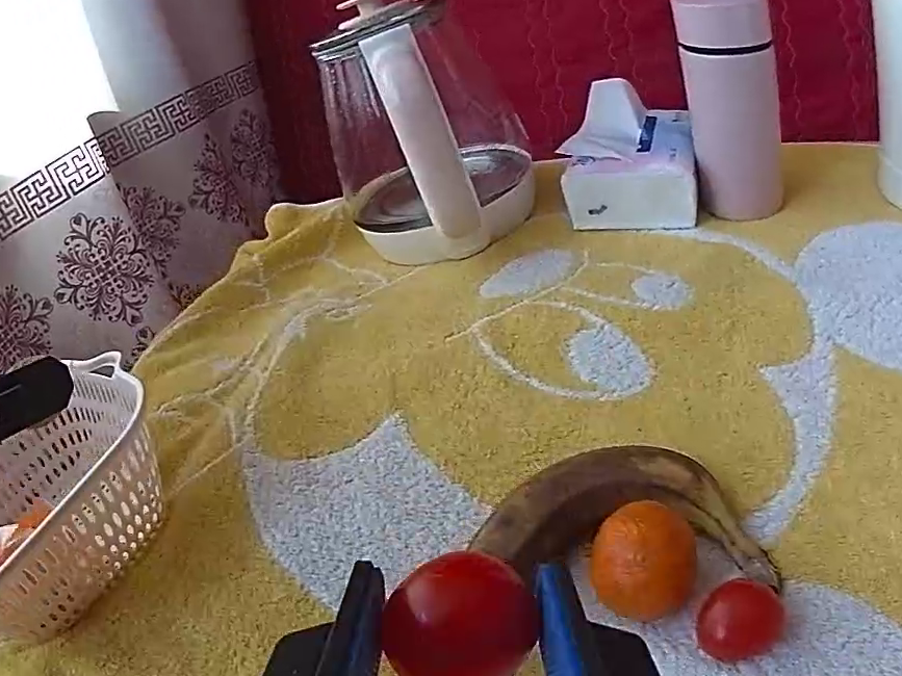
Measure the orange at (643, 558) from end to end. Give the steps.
Real size ≈ 4.0 cm
Opposite edges: (640, 619), (646, 500)
Size in the image = √((646 - 640)² + (619 - 500)²) = 119 px
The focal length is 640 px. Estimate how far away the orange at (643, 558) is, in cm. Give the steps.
Depth = focal length × real size / size in the image = 640 × 4.0 / 119 = 21.5 cm
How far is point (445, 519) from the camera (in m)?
0.28
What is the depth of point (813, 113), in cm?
64.3
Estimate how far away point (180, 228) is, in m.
0.79
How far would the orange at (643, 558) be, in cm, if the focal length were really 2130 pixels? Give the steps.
Depth = focal length × real size / size in the image = 2130 × 4.0 / 119 = 71.6 cm
